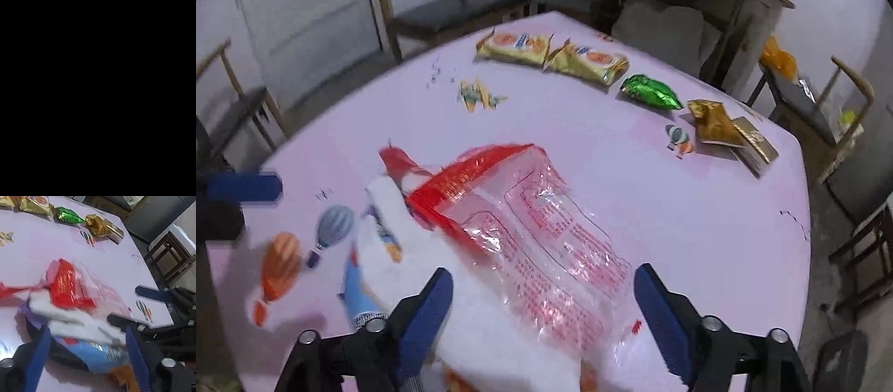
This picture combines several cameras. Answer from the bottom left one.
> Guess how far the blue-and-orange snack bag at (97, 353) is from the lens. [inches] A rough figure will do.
7 in, roughly.
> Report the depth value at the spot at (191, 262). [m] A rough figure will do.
1.57 m or so.
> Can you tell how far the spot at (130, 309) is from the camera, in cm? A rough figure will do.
Approximately 35 cm.
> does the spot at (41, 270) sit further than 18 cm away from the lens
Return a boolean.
true
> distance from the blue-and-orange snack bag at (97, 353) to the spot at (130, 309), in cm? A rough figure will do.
Roughly 18 cm in a straight line.
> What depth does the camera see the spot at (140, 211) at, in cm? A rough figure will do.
It's about 188 cm away.
